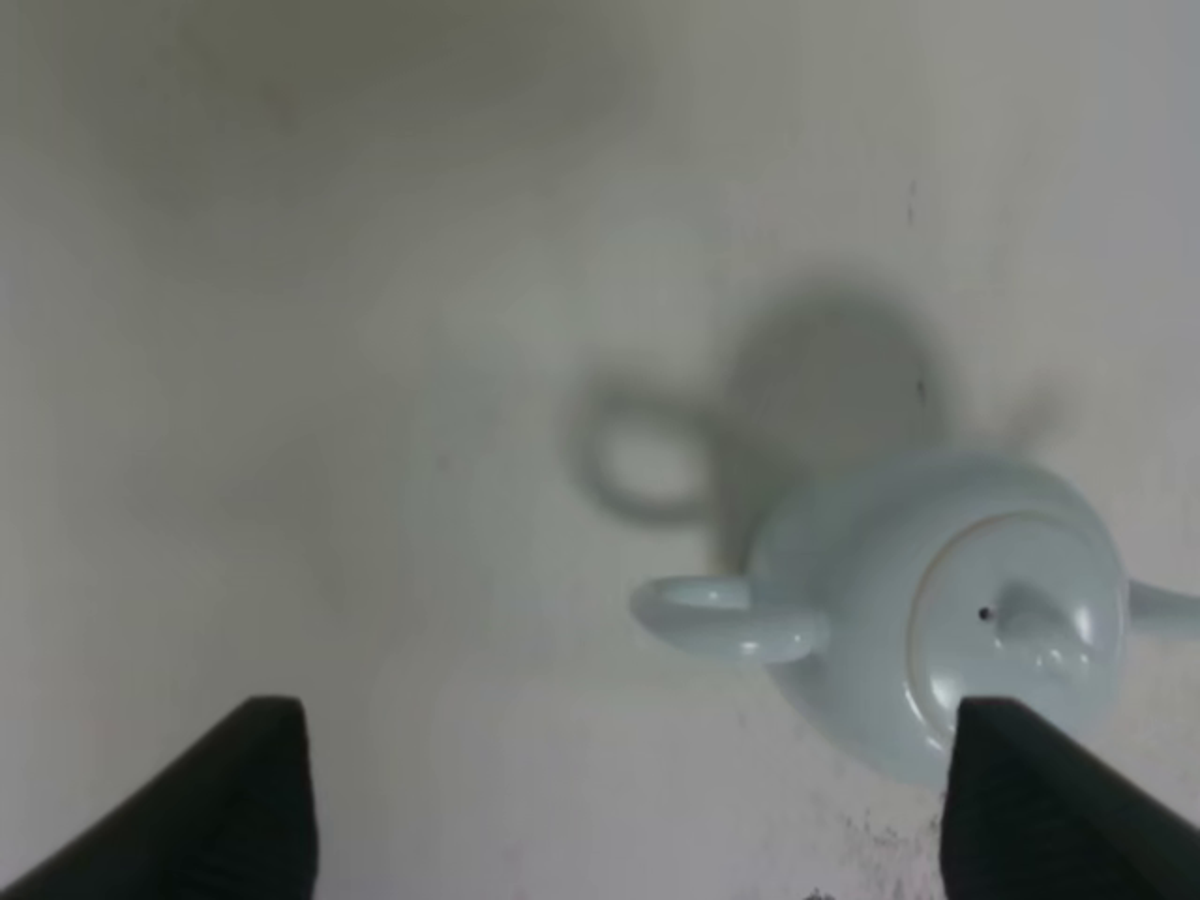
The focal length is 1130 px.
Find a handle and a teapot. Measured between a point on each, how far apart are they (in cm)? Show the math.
Handle: at (705, 617), depth: about 26.6 cm
Teapot: at (919, 582), depth: about 21.8 cm
Offset in the image plane: about 3.9 cm
Depth offset = 26.6 - 21.8 = 4.8 cm
Distance = sqrt(offset in the image plane^2 + depth offset^2) = sqrt(3.9^2 + 4.8^2) = 6.2 cm
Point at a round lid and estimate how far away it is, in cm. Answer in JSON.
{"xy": [1019, 610], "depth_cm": 21.7}
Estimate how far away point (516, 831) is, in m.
0.265
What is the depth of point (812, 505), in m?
0.267
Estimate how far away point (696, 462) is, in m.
0.274
